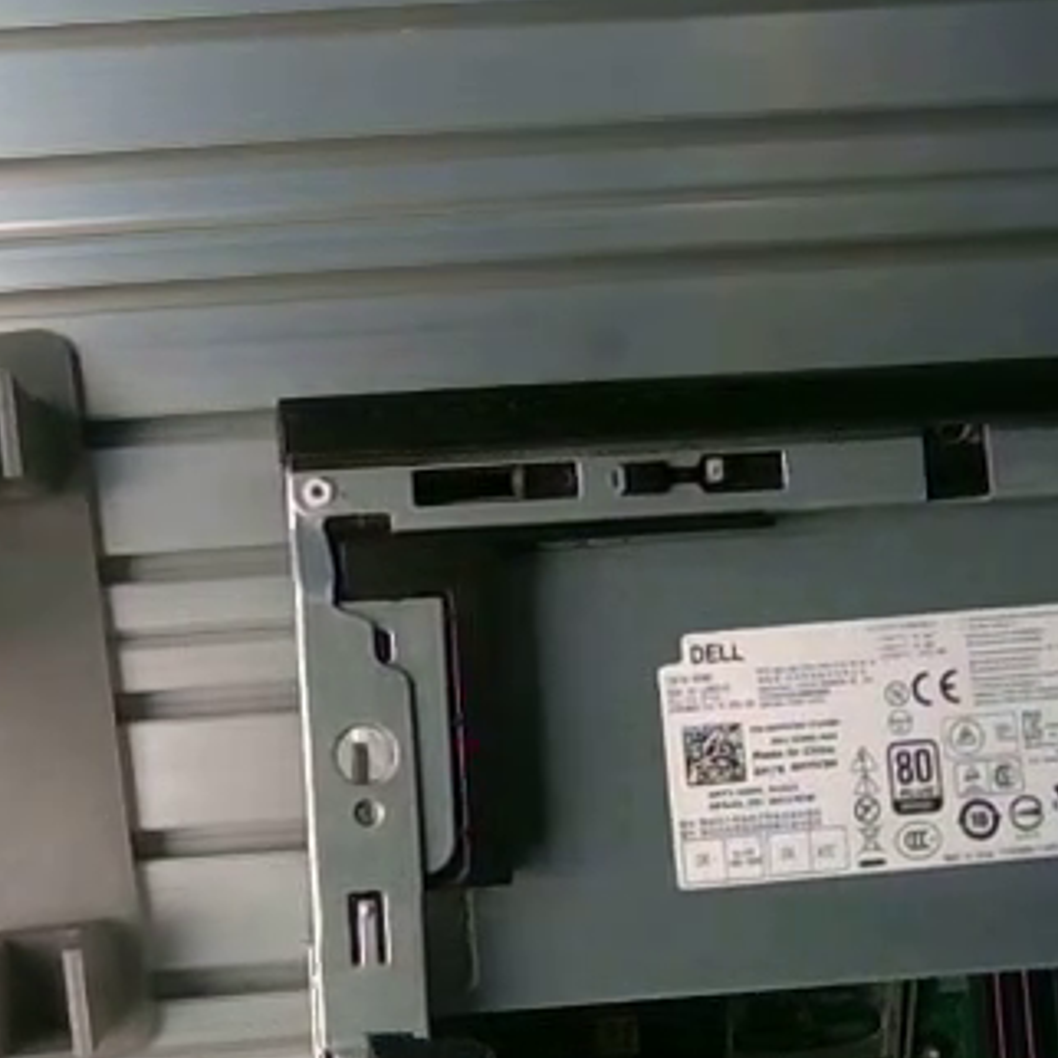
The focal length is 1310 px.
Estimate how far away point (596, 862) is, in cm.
21.5
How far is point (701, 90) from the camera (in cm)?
38.3
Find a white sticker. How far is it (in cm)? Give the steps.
Location: (915, 744)
Edges: (879, 620), (902, 869)
Size in the image = √((902 - 879)² + (869 - 620)²) = 250 px
Actual size ≈ 4.2 cm
Depth = focal length · actual size / size in the image = 1310 · 4.2 / 250 = 22.0 cm
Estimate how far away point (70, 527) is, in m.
0.367
